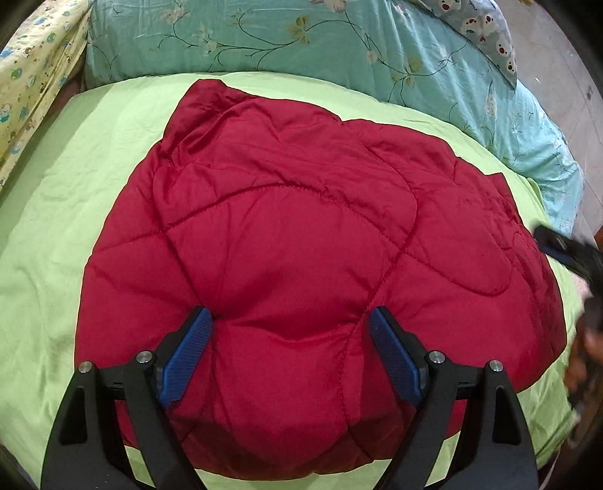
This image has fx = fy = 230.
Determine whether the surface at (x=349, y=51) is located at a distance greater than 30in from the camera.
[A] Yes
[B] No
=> B
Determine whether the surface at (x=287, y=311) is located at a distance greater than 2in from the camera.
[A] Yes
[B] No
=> A
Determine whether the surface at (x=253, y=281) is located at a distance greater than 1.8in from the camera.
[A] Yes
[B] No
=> A
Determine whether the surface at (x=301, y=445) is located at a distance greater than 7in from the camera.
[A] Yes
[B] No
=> B
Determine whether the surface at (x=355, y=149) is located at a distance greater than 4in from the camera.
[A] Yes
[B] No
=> A
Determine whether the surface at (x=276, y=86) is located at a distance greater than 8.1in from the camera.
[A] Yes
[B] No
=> A
